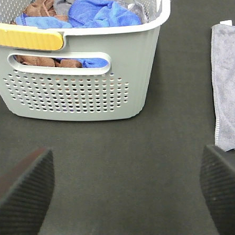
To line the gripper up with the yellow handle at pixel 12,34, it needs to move 12 cm left.
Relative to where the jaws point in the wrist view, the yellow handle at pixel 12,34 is 4 cm up.
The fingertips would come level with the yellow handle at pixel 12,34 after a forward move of 18 cm.
